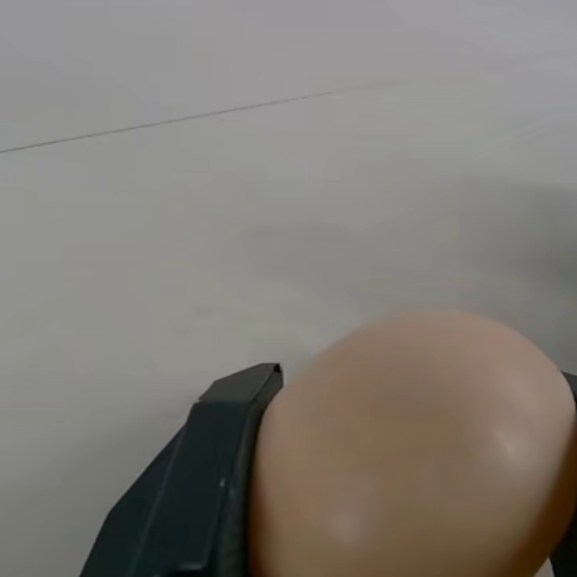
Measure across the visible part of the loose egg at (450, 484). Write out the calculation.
Actual size ≈ 3.8 cm
Edge pixels: (254, 484), (568, 484)
Size in pixels = 568 - 254 = 314 px
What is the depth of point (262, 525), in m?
0.070
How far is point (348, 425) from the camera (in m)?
0.070
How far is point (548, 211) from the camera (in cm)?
16.5
